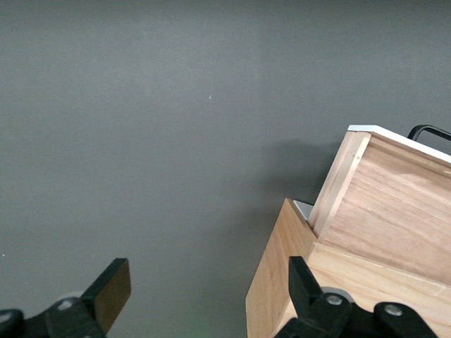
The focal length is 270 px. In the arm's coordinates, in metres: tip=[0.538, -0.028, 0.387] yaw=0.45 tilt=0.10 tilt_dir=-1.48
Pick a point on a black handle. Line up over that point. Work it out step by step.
Black handle: at (414, 134)
Spot straight below the gripper: (229, 166)
Offset right in the picture ~ 0.273 m
Offset up in the picture ~ 0.067 m
Picture right, in the arm's axes = (cos(yaw), sin(yaw)) = (cos(0.45), sin(0.45)) = (0.900, 0.435)
Picture up, in the arm's axes = (-sin(yaw), cos(yaw)) = (-0.435, 0.900)
Move = offset right * picture right + offset up * picture up = 0.273 * (0.900, 0.435) + 0.067 * (-0.435, 0.900) = (0.217, 0.179) m
Goal = tip + move = (0.538, -0.028) + (0.217, 0.179) = (0.755, 0.151) m
Distance to move = sqrt(0.217**2 + 0.179**2) = 0.281 m
Lined up already (within 0.02 m)? 0.281 >= 0.02, so no
